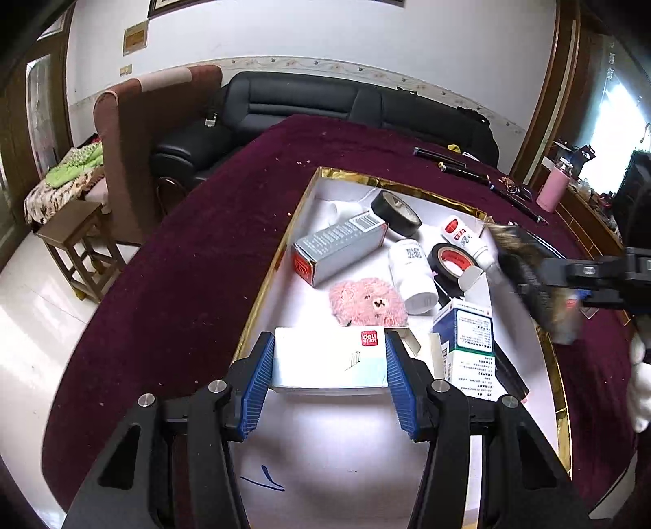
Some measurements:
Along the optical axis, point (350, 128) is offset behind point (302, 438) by 42.1 centimetres.
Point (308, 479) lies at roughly 9.7 centimetres from the camera.
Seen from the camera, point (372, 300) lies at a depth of 15.3 centimetres.
